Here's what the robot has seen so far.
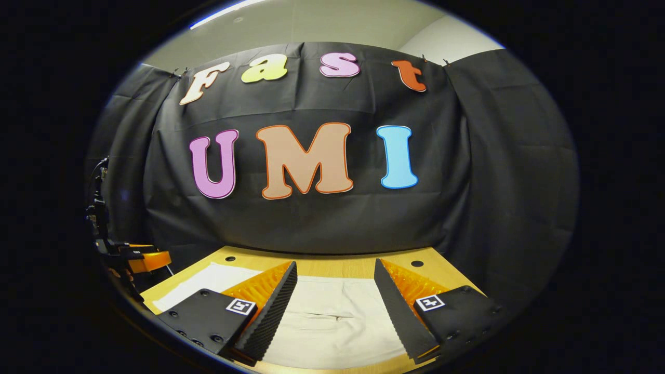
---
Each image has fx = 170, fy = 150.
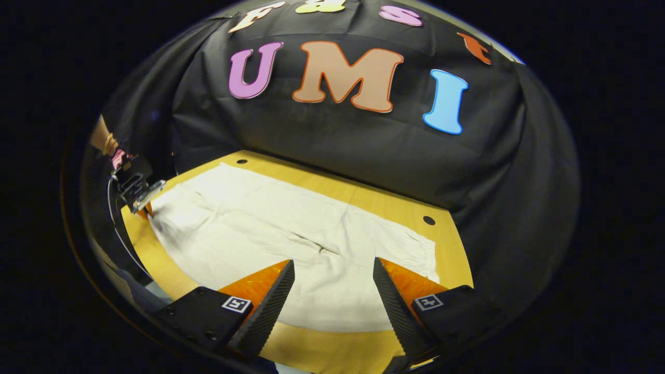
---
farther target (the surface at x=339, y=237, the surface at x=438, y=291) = the surface at x=339, y=237
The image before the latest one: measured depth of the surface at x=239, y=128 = 559 mm
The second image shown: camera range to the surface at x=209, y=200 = 390 mm
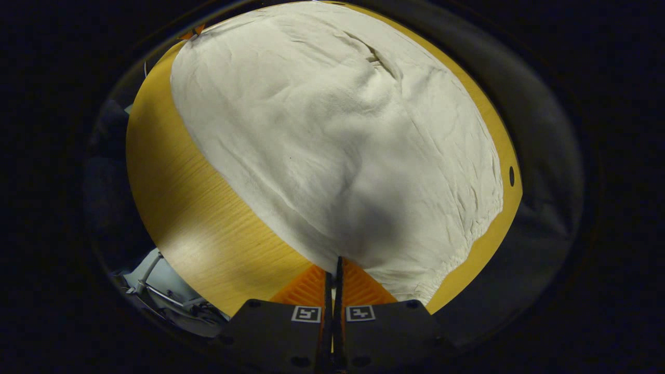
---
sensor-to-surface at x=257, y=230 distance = 127 mm
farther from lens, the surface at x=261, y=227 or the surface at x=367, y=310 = the surface at x=261, y=227
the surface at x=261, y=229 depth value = 127 mm
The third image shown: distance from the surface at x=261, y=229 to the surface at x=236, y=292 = 104 mm
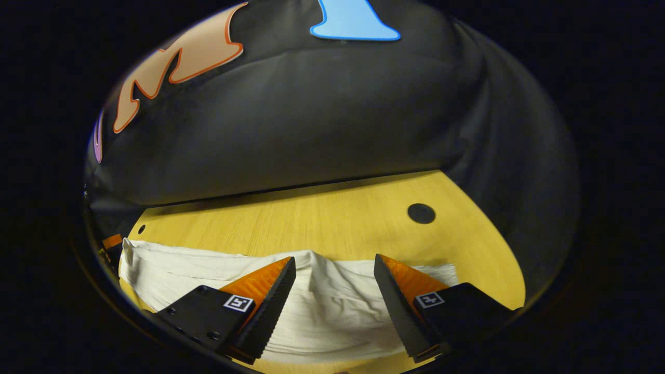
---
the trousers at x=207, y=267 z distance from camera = 189 mm
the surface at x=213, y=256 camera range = 213 mm
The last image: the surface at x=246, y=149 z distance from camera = 252 mm
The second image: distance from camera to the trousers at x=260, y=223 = 374 mm
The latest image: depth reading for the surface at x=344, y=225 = 272 mm
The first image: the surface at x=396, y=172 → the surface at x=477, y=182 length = 497 mm
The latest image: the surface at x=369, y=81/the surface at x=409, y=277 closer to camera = the surface at x=409, y=277
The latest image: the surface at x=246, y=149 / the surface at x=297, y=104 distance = 122 mm
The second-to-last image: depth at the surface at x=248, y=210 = 122 mm
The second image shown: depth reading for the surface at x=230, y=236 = 312 mm
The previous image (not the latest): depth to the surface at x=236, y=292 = 131 mm
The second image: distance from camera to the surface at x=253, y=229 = 350 mm
